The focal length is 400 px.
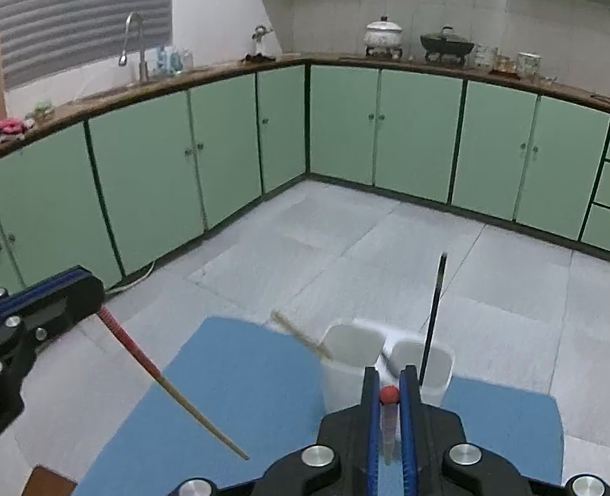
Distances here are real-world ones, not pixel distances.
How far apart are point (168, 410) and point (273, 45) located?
2.683 metres

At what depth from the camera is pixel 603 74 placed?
5.324ft

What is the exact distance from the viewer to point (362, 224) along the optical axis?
2006 mm

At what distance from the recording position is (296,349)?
0.603 meters

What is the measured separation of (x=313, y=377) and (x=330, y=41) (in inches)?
103.77

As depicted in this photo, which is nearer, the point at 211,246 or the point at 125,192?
the point at 125,192

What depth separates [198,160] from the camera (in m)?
1.771

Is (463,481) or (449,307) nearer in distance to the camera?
(463,481)

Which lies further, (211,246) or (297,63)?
(297,63)

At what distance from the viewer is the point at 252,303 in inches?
59.86

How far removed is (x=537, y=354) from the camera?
116.0cm

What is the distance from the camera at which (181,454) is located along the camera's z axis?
1.481ft

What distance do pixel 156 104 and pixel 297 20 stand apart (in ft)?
5.569

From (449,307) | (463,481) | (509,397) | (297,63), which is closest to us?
(463,481)

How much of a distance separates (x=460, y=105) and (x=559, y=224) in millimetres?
787

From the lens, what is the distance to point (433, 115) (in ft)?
6.189

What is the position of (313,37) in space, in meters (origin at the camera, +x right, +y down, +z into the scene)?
(-0.005, -1.546, 2.649)

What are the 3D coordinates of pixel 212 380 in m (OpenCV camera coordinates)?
(-0.143, 0.192, 0.559)

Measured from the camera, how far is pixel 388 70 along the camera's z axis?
75.54 inches

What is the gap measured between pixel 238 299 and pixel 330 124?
125.4 cm

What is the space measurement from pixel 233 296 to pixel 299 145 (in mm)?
1184

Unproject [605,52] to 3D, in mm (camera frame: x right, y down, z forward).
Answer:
(1593, -1165, 1556)

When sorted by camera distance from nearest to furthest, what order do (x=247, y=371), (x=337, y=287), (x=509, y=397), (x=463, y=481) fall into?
(x=463, y=481) < (x=509, y=397) < (x=247, y=371) < (x=337, y=287)
